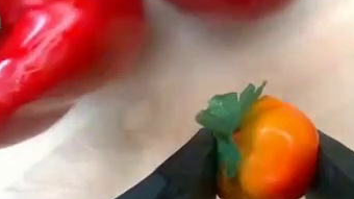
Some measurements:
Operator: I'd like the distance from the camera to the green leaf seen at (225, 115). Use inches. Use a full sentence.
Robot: The depth of the green leaf seen at (225, 115) is 3.4 in.
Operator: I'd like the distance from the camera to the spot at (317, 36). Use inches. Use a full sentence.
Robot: The depth of the spot at (317, 36) is 5.4 in.
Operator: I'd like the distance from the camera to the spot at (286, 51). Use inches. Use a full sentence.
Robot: The depth of the spot at (286, 51) is 5.5 in.
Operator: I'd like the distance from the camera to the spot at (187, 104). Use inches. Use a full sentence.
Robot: The depth of the spot at (187, 104) is 5.8 in.
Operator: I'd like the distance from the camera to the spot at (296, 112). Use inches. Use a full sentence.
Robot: The depth of the spot at (296, 112) is 3.3 in.
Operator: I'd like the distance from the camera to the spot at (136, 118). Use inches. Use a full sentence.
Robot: The depth of the spot at (136, 118) is 6.0 in.
